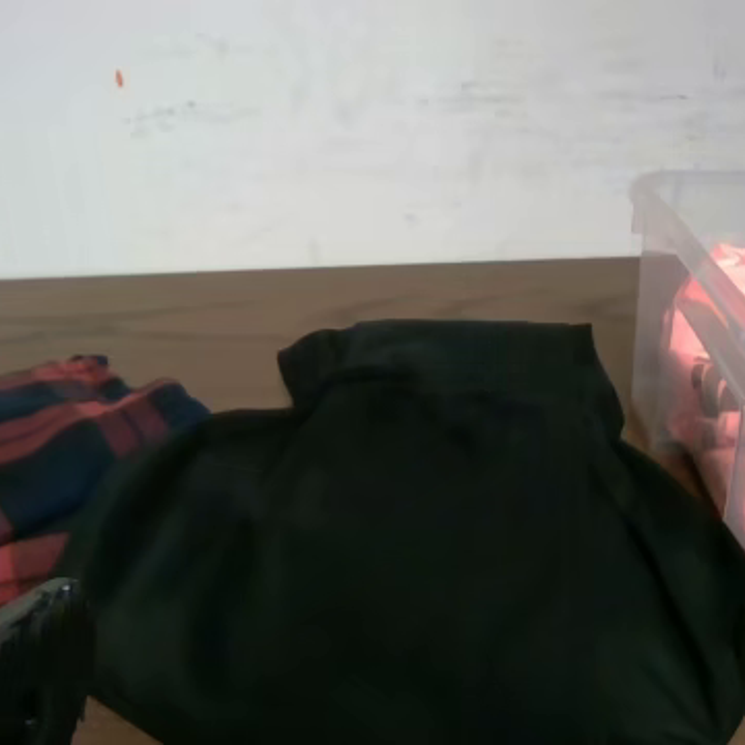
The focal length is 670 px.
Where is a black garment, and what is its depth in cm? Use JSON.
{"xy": [392, 565], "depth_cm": 25.2}
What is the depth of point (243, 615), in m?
0.235
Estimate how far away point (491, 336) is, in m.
0.410
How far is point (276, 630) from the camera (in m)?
0.231
